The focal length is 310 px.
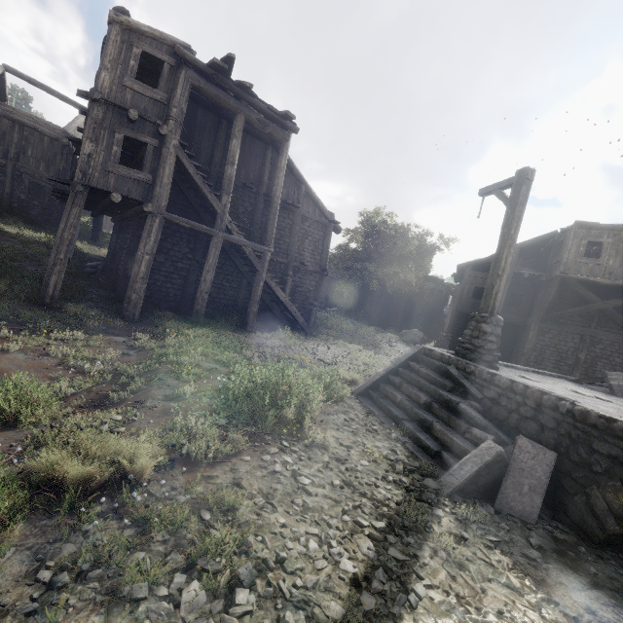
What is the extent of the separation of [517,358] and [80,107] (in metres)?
26.7

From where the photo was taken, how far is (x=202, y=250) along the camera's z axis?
566 inches

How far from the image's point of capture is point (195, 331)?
35.3 ft

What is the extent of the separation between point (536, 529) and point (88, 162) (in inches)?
541

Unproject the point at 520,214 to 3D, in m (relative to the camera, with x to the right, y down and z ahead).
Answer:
(4.96, -2.30, 7.40)

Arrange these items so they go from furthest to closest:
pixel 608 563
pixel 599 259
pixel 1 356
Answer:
pixel 599 259
pixel 1 356
pixel 608 563

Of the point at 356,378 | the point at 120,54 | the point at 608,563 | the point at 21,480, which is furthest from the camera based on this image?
the point at 120,54

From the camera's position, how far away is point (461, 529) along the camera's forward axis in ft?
12.0

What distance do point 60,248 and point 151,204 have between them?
10.0 feet

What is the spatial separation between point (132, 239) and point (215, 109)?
21.7 ft

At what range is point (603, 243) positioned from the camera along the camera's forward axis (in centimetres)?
1683

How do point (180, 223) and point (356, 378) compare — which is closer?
point (356, 378)

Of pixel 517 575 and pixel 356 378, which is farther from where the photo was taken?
pixel 356 378

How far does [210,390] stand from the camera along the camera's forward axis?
19.0ft

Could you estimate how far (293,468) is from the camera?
161 inches

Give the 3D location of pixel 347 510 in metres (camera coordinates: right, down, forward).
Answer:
(0.40, 2.22, 3.47)

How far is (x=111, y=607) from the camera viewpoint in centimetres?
203

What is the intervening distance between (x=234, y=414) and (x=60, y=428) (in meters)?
2.33

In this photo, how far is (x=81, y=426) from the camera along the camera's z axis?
159 inches

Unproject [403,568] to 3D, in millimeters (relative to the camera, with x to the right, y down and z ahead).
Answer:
(857, 2390, 2902)

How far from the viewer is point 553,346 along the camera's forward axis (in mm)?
19031

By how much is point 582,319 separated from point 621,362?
2916 mm

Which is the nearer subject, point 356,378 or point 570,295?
point 356,378
